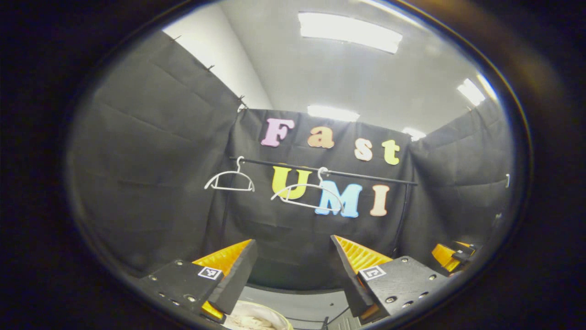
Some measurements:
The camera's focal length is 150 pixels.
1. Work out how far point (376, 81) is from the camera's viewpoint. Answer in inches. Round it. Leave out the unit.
69
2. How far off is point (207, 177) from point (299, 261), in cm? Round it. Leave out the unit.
117
